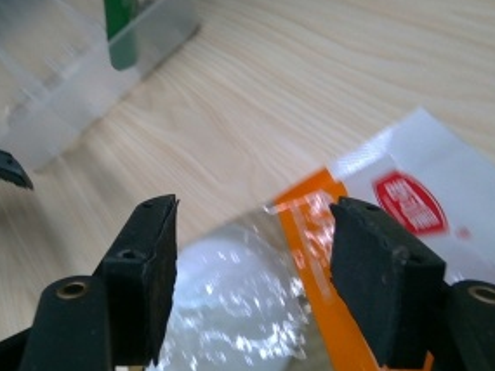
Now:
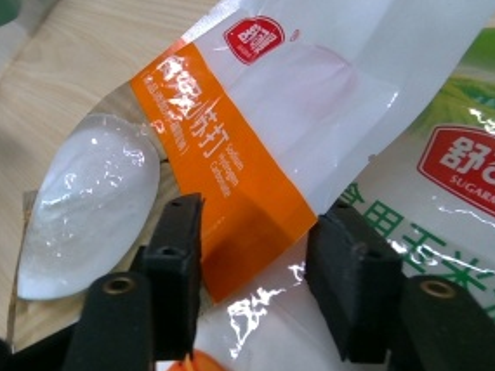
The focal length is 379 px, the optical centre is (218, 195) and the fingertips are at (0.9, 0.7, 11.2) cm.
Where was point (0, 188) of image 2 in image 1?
[89, 223]
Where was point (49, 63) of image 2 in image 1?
[160, 117]
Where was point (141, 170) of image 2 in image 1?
[280, 302]
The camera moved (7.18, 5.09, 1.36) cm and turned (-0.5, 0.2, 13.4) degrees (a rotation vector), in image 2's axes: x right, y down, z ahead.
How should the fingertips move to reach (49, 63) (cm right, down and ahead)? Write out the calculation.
Match in image 1: (160, 117)
Lens distortion: small
With the camera's turn undone = (160, 117) rotated by (0.5, -0.2, -13.4) degrees = (142, 129)
Parallax in x = 142 − 49 = 93 px
Pixels from centre = 142 − 218 = -76 px
Depth = (focal length × move right − pixels from centre × move ahead) / parallax = (379 × 7.18 − (-76) × 1.36) / 93 = (2721.22 − (-103.36)) / 93 = 2824.58 / 93 = 30.4 cm
Right of the camera ≈ -13.6 cm
Down from the camera ≈ -10.7 cm
From the fingertips = (right, down, depth) − fingertips = (-13.6, -10.7, 30.4) − (0.9, 0.7, 11.2) = (-14.5, -11.4, 19.2) cm
Would the fingertips close on that exact spot? no
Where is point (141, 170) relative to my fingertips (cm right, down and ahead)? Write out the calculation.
Match in image 1: (280, 302)
Lens distortion: small
With the camera's turn undone = (280, 302) rotated by (0.5, -0.2, -13.4) degrees = (301, 281)
Parallax in x = 301 − 141 = 160 px
Pixels from centre = 301 − 218 = 83 px
Depth = (focal length × move right − pixels from centre × move ahead) / parallax = (379 × 7.18 − 83 × 1.36) / 160 = (2721.22 − 112.88) / 160 = 2608.34 / 160 = 16.3 cm
Right of the camera = (x − centre x) × depth / focal length = (141 − 218) × 16.3 / 379 = -3.3 cm
Down from the camera = (y − centre y) × depth / focal length = (170 − 195) × 16.3 / 379 = -1.1 cm
From the fingertips = (right, down, depth) − fingertips = (-3.3, -1.1, 16.3) − (0.9, 0.7, 11.2) = (-4.2, -1.8, 5.1) cm
Would the fingertips close on that exact spot? no
